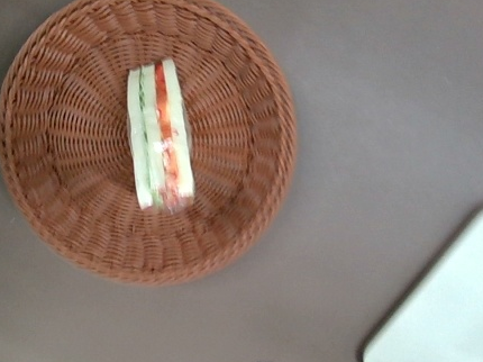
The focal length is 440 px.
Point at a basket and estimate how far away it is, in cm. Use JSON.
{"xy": [55, 181], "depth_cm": 47.7}
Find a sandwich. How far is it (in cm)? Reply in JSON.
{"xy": [158, 136], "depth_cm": 38.3}
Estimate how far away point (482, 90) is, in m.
0.463
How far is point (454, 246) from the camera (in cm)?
50.8
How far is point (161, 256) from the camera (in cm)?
47.8
